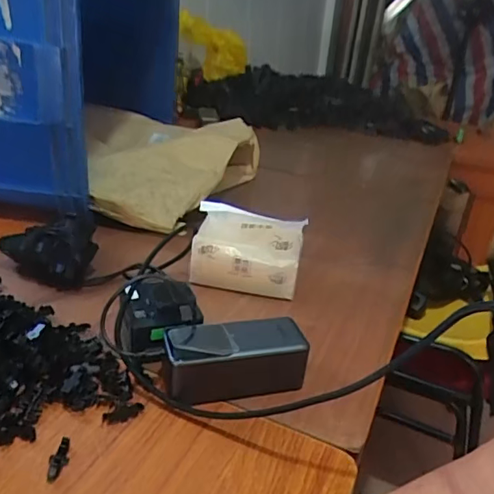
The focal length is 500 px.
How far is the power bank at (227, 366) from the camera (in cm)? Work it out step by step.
Edge pixels: (162, 367), (309, 352)
Real size ~ 13.7 cm
Apparent size = sqrt((309 - 162)**2 + (367 - 352)**2) = 148 px
Distance from the camera = focal length * real size / apparent size = 500 * 13.7 / 148 = 46.3 cm
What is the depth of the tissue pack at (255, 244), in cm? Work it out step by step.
Edge pixels: (192, 239), (299, 261)
Real size ~ 13.3 cm
Apparent size = sqrt((299 - 192)**2 + (261 - 239)**2) = 109 px
Distance from the camera = focal length * real size / apparent size = 500 * 13.3 / 109 = 61.0 cm
